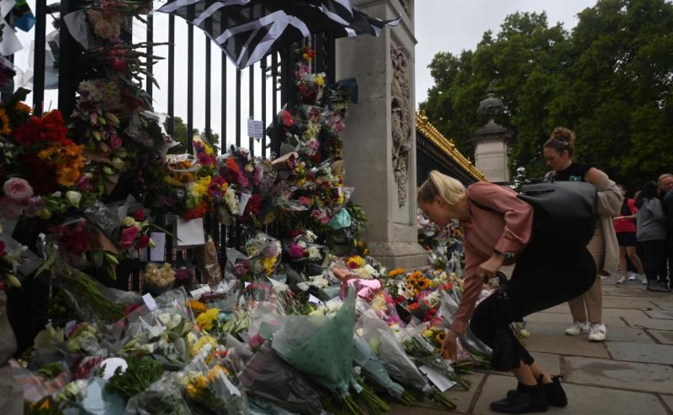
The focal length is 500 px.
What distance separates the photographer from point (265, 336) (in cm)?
248

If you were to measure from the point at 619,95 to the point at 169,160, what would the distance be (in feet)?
71.4

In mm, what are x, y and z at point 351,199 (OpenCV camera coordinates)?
(175, -89, 5664)

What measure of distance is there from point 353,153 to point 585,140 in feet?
58.6

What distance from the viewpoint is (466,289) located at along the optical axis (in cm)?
271

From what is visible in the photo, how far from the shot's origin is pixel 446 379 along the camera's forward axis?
3.02 metres

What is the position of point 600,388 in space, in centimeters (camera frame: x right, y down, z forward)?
(161, 110, 303)

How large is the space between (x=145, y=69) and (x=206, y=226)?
1.23 meters

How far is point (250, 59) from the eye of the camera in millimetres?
4266

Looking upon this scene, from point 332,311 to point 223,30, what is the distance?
8.11ft

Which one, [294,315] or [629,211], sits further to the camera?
[629,211]

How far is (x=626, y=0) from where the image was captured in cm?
2111

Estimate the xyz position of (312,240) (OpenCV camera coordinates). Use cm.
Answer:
(-22, 30, 462)

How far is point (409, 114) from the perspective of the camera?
6527 mm

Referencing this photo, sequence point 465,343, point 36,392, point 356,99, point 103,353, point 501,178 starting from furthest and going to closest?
point 501,178 → point 356,99 → point 465,343 → point 103,353 → point 36,392

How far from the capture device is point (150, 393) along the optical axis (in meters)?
1.87

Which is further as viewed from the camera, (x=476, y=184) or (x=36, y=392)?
(x=476, y=184)

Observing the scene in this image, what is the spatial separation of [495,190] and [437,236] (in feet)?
17.1

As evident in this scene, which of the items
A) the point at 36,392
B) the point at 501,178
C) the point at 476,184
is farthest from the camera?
the point at 501,178

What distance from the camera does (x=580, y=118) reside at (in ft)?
69.0

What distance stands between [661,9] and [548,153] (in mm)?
20794

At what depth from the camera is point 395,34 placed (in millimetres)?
5957

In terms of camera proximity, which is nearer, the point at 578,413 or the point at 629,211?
the point at 578,413
